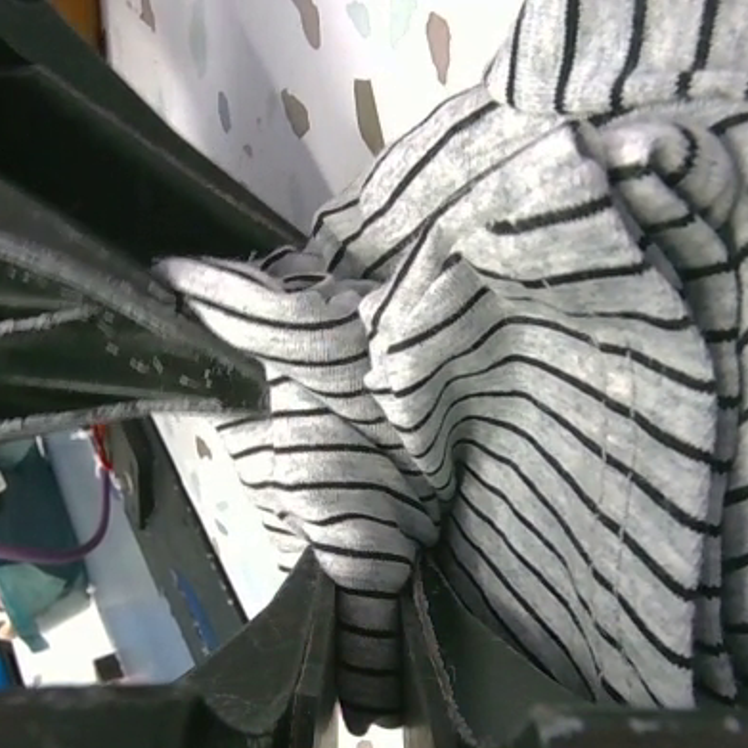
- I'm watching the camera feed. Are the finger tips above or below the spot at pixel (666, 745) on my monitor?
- In the picture, the finger tips are above the spot at pixel (666, 745).
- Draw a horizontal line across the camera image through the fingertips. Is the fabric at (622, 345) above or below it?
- In the camera image, the fabric at (622, 345) is above the fingertips.
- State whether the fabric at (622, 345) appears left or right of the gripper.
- The fabric at (622, 345)? right.
